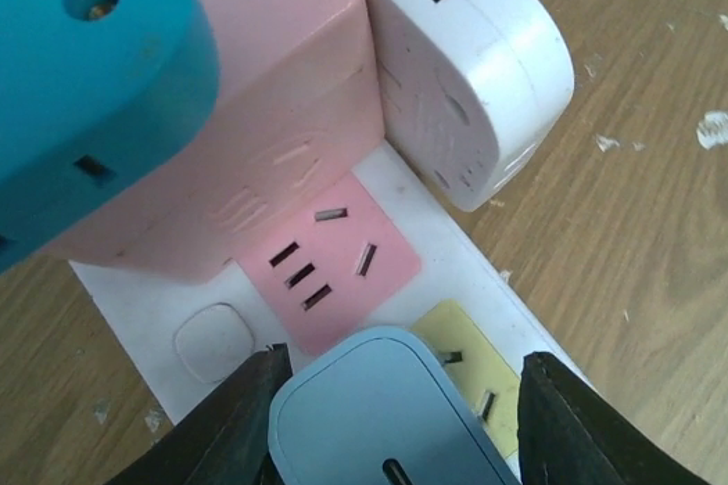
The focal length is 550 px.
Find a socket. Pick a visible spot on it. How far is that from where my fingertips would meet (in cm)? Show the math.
Where the fingertips would meet: pixel (407, 388), depth ≈ 9.5 cm
Socket: pixel (339, 259), depth ≈ 12.6 cm
Ahead = object depth − fingertip depth = 12.6 − 9.5 = 3.1 cm
Right of the fingertips ≈ -1.5 cm
Down from the fingertips ≈ -1.9 cm
Distance = √(ahead² + right² + down²) = √(3.1² + (-1.5)² + (-1.9)²) = 3.9 cm
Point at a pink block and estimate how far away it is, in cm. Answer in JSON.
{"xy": [296, 121], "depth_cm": 9.0}
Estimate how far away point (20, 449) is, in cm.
14.7
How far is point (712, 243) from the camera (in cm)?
15.3
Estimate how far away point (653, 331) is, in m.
0.15
